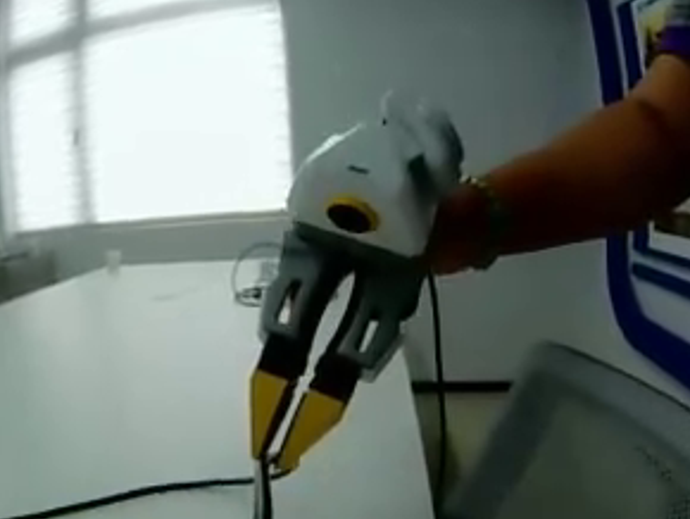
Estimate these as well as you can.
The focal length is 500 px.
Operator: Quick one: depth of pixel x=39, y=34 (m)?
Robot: ~2.59 m
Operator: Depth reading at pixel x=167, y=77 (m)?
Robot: ~2.57 m
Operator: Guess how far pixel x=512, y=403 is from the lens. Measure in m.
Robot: ~0.36 m
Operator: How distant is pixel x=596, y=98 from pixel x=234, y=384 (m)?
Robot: ~2.49 m
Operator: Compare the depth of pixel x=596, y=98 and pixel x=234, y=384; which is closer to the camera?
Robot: Pixel x=234, y=384
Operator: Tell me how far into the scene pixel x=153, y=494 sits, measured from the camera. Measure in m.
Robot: ~0.41 m
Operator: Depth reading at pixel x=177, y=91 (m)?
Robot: ~2.58 m
